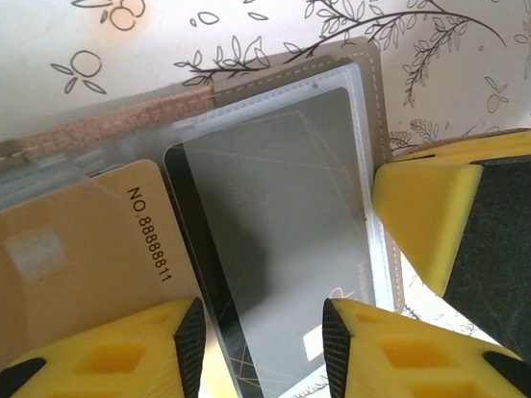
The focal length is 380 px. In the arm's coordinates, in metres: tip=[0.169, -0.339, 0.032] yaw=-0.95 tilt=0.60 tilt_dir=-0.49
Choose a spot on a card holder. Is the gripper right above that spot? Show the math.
Card holder: pixel (373, 73)
Where the gripper would land: (243, 297)
Error right in the image: about 0.054 m
Error up in the image: about 0.061 m
Image right, in the arm's axes = (cos(yaw), sin(yaw)) = (cos(-0.95), sin(-0.95)) = (0.582, -0.813)
Image up, in the arm's axes = (-sin(yaw), cos(yaw)) = (0.813, 0.582)
Move = error right * image right + error up * image up = 0.054 * (0.582, -0.813) + 0.061 * (0.813, 0.582) = (0.081, -0.008) m
New position = tip + move = (0.169, -0.339) + (0.081, -0.008) = (0.250, -0.347) m
Length of the move = sqrt(0.081^2 + (-0.008)^2) = 0.081 m
Lined up (within 0.02 m)? 0.081 >= 0.02, so no
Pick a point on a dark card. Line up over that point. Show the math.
Dark card: pixel (272, 208)
Where the gripper would land: (243, 297)
Error right in the image: about 0.010 m
Error up in the image: about 0.024 m
Image right, in the arm's axes = (cos(yaw), sin(yaw)) = (cos(-0.95), sin(-0.95)) = (0.582, -0.813)
Image up, in the arm's axes = (-sin(yaw), cos(yaw)) = (0.813, 0.582)
Move = error right * image right + error up * image up = 0.010 * (0.582, -0.813) + 0.024 * (0.813, 0.582) = (0.025, 0.006) m
New position = tip + move = (0.169, -0.339) + (0.025, 0.006) = (0.194, -0.333) m
Length of the move = sqrt(0.025^2 + 0.006^2) = 0.026 m
Lined up before the move (within 0.02 m)? 0.026 >= 0.02, so no
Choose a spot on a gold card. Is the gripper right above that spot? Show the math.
Gold card: pixel (71, 255)
Where the gripper would land: (243, 297)
Error right in the image: about -0.040 m
Error up in the image: about 0.023 m
Image right, in the arm's axes = (cos(yaw), sin(yaw)) = (cos(-0.95), sin(-0.95)) = (0.582, -0.813)
Image up, in the arm's axes = (-sin(yaw), cos(yaw)) = (0.813, 0.582)
Move = error right * image right + error up * image up = -0.040 * (0.582, -0.813) + 0.023 * (0.813, 0.582) = (-0.005, 0.046) m
New position = tip + move = (0.169, -0.339) + (-0.005, 0.046) = (0.164, -0.293) m
Length of the move = sqrt((-0.005)^2 + 0.046^2) = 0.046 m
Lined up (within 0.02 m)? 0.046 >= 0.02, so no
